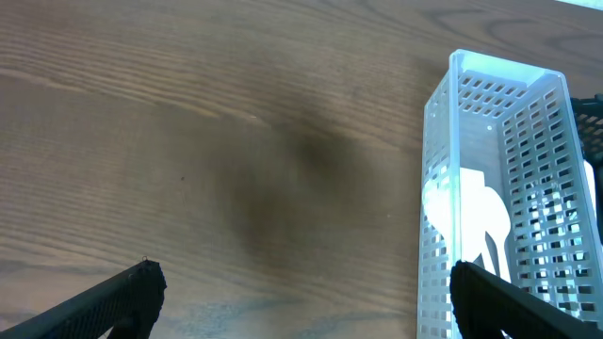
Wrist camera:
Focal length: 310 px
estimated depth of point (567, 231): 27.9 cm
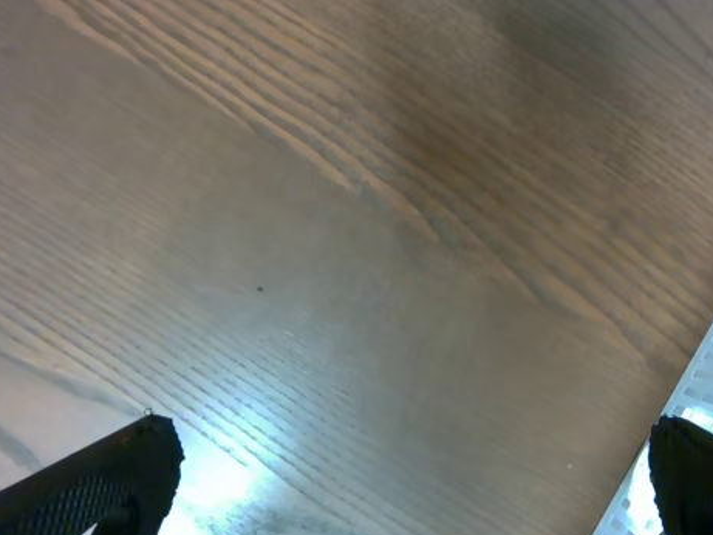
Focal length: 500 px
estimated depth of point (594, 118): 32.0 cm
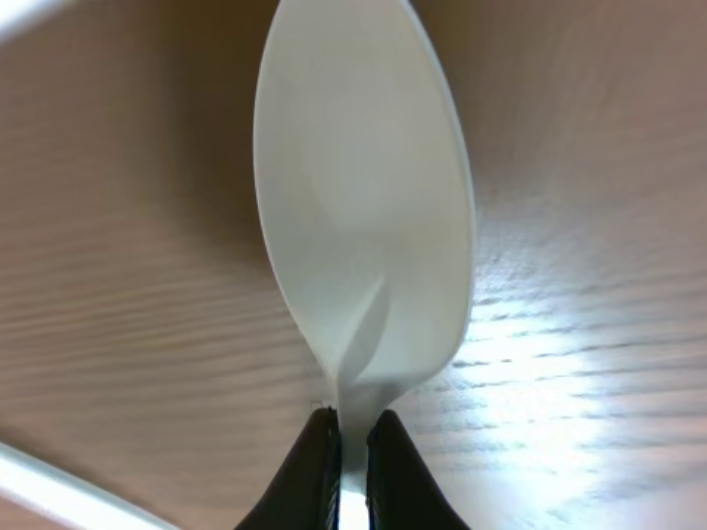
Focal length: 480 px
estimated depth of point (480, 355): 13.5 cm
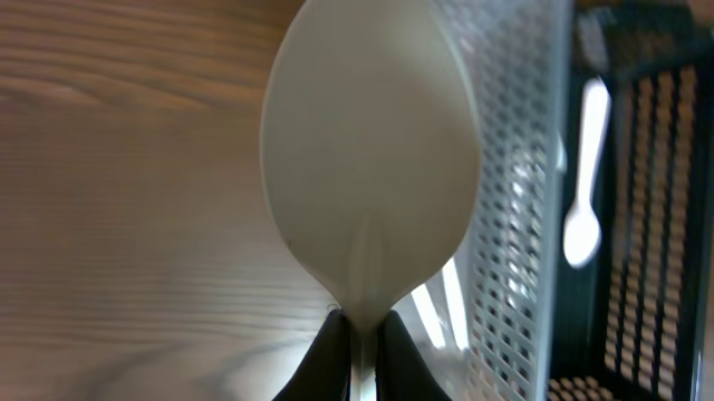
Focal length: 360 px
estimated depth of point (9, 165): 25.3 cm
